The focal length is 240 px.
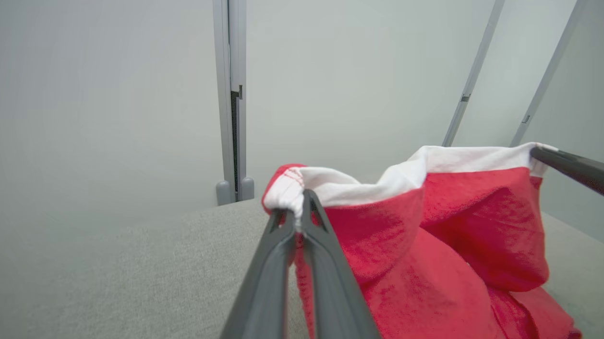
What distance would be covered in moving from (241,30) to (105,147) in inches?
15.68

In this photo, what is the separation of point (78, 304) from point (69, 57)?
1.487 feet

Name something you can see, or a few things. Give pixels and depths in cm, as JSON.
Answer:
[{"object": "post", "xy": [230, 91], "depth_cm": 60.4}]

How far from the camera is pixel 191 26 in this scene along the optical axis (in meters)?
0.497

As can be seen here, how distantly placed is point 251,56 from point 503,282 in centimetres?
61.3

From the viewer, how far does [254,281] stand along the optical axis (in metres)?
0.061

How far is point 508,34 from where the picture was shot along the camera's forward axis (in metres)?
0.968

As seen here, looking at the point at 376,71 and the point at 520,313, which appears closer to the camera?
the point at 520,313

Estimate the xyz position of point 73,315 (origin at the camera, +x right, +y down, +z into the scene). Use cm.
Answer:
(-20.6, 13.2, 19.7)

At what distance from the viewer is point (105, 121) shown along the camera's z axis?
0.493 m

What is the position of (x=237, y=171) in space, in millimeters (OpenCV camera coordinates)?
(-192, 6, 710)

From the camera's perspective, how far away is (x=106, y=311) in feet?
0.668

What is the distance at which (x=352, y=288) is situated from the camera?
59mm

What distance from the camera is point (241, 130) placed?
649 mm

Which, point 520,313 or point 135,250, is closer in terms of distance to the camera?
point 520,313

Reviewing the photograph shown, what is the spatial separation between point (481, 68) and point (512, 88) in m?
0.323

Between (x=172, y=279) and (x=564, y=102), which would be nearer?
(x=172, y=279)

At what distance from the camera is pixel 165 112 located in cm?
54.2
